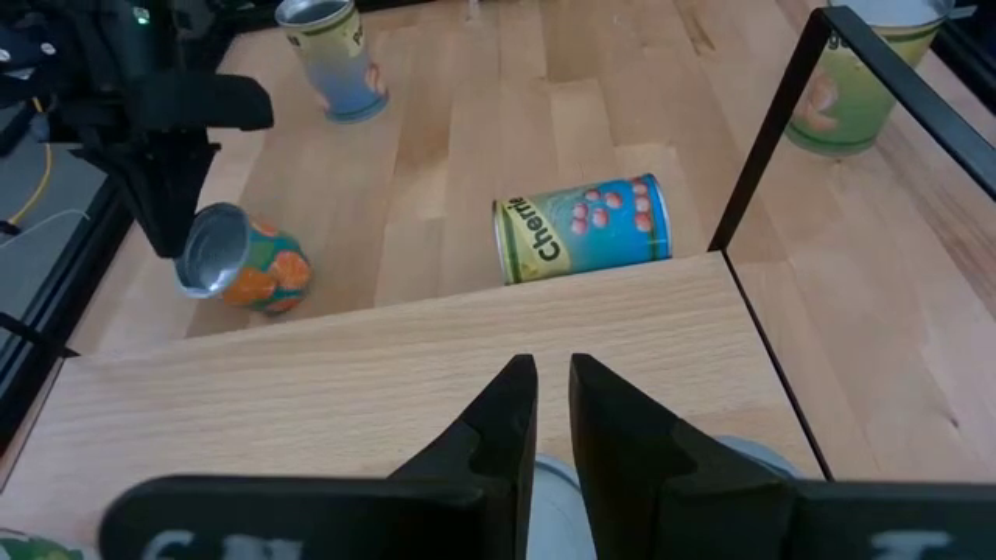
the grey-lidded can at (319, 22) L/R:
left
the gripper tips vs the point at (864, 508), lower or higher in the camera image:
higher
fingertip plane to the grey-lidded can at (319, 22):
14.4 inches
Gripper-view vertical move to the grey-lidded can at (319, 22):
up
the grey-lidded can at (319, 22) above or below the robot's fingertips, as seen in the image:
above
